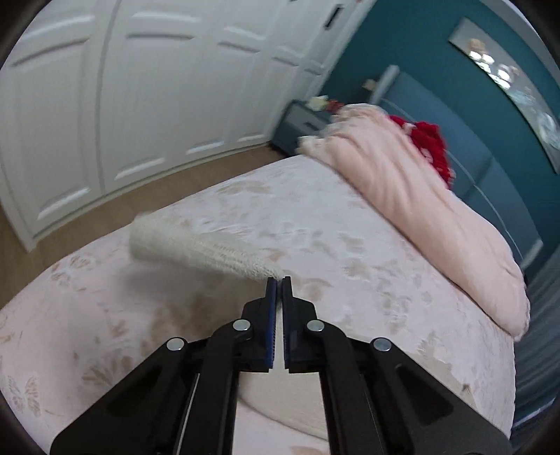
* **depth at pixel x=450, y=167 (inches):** 42.4
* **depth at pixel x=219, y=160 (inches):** 49.4
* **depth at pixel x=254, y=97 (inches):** 42.6
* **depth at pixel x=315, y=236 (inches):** 16.2
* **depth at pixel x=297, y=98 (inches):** 56.3
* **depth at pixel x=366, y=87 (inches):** 51.1
